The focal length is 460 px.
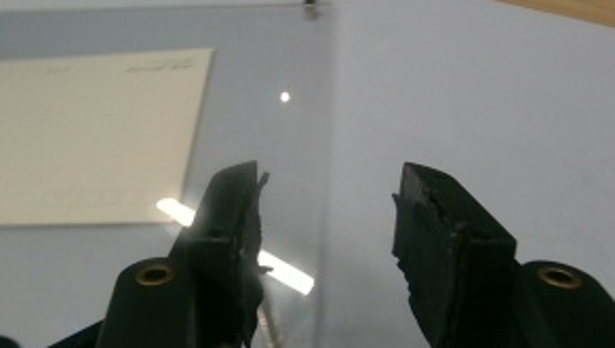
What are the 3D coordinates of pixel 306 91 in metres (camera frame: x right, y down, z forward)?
(-0.001, -0.047, 0.263)

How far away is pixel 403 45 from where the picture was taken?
28.6 cm

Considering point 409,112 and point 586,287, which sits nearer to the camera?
point 586,287

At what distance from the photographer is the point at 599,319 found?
0.06 metres

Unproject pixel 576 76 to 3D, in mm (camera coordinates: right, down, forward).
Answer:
(148, -53, 260)

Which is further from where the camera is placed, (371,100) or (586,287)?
(371,100)

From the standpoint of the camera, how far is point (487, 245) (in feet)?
0.24

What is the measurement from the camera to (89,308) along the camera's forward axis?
0.18 meters

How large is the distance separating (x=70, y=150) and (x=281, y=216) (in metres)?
0.12

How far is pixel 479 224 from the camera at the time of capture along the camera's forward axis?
0.08m

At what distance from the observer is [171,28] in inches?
12.36

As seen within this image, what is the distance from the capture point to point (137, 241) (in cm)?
20.3

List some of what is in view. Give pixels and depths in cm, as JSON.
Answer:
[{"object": "card", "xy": [36, 140], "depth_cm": 24.8}]

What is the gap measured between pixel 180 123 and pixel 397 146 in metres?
0.12

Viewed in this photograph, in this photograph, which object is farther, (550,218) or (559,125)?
(559,125)

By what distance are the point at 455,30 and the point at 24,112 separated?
26.9 centimetres

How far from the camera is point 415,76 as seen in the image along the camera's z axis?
0.873 feet

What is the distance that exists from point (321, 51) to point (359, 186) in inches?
4.25
